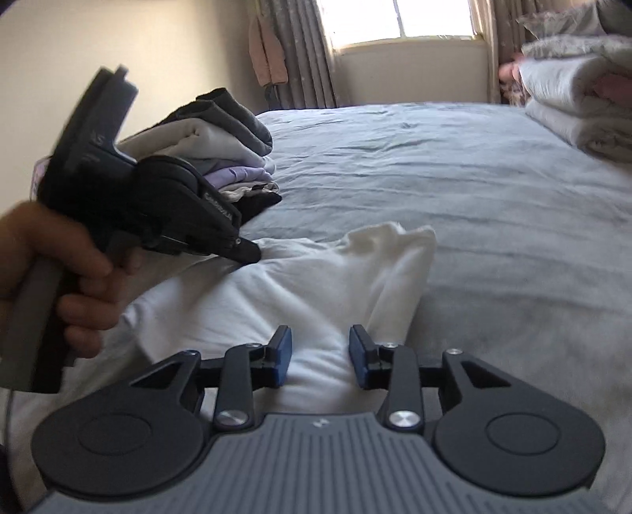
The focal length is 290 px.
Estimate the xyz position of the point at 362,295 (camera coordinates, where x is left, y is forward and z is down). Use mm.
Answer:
(-25, 167, 19)

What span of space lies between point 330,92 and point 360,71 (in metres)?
0.324

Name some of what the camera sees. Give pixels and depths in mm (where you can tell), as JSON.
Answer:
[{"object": "white garment", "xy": [316, 285], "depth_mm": 177}, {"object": "window", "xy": [395, 19]}]

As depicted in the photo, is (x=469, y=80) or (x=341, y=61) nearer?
(x=469, y=80)

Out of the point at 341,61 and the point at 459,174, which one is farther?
the point at 341,61

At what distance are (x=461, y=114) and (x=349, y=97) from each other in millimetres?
1740

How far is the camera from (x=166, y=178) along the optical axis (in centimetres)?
13.4

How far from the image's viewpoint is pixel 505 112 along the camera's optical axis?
855mm

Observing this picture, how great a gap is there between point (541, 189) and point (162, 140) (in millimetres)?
480

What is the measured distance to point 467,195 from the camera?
311 mm

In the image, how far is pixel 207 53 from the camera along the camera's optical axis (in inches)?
70.92

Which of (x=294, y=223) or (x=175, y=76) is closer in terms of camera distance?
(x=294, y=223)

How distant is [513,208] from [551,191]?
0.098 meters

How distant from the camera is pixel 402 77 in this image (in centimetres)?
200.6

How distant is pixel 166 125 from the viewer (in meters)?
0.279

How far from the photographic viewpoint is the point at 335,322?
0.156 m

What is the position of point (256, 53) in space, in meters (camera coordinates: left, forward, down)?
(0.544, 2.033, -1.812)

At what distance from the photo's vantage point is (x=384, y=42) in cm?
188.2
